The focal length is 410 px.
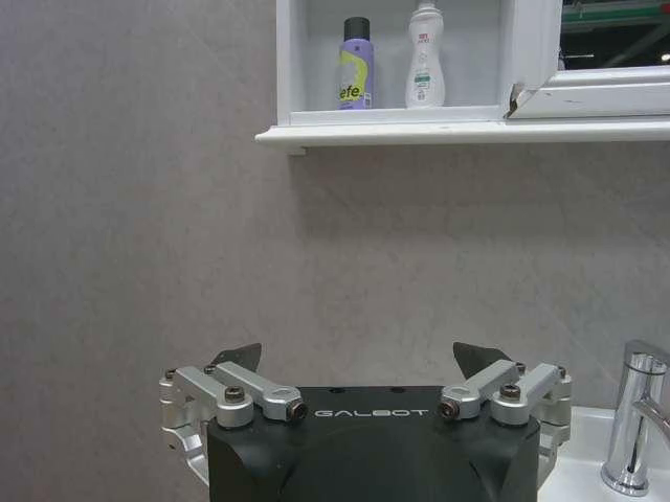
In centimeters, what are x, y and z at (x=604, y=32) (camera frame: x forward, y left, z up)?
(49.5, -32.6, 27.3)

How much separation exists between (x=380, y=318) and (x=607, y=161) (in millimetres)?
378

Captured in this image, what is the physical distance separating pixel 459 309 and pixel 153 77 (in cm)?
59.4

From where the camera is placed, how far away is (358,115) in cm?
49.2

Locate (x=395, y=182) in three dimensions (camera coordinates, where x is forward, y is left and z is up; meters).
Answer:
(0.595, -0.084, 0.107)

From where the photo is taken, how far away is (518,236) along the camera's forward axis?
0.573 meters

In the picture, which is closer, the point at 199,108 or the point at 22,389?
the point at 199,108

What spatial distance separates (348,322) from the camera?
639mm

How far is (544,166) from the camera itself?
55.5cm

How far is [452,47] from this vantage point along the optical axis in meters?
0.568

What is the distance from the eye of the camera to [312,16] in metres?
0.595

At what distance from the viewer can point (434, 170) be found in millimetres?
583

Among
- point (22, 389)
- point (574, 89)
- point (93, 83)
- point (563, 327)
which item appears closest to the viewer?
point (574, 89)

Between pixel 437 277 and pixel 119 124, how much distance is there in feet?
1.847

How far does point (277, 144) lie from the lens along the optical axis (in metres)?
0.512

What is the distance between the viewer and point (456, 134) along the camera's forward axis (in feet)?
1.501

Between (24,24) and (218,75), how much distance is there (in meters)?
0.355

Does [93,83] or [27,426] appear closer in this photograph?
[93,83]

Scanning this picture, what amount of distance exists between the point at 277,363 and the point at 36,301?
471 mm

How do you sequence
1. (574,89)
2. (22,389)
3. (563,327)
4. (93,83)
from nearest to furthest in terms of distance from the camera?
(574,89) < (563,327) < (93,83) < (22,389)

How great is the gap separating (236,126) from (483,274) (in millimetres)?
433

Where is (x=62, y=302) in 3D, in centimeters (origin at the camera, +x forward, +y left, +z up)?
(73.3, 49.8, -8.4)
